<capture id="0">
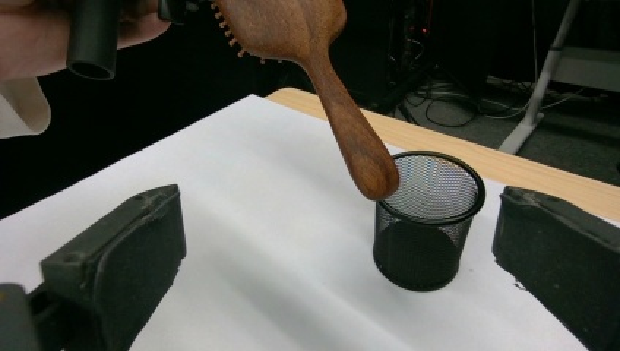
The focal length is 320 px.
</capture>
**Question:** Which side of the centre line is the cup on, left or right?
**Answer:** right

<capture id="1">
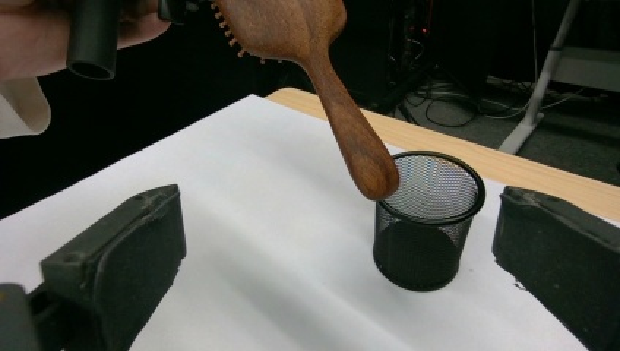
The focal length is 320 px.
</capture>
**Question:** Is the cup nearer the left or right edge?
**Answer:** right

